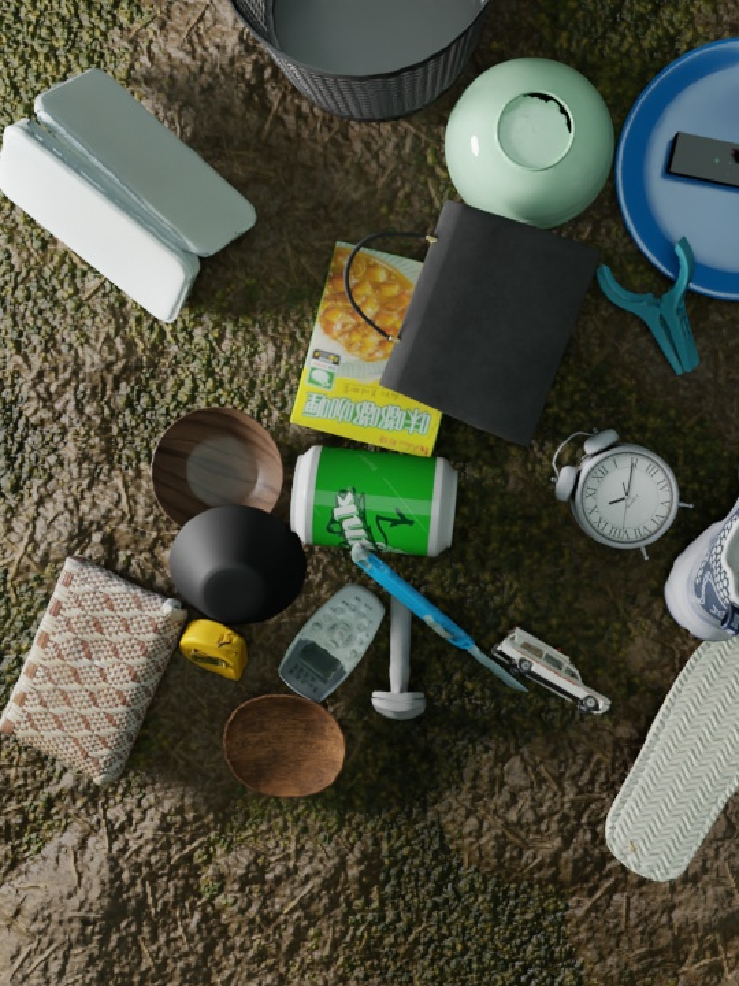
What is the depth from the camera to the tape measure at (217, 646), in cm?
113.6
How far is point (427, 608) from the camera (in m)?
1.111
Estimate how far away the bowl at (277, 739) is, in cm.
115.7
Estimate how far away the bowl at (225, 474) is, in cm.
113.9
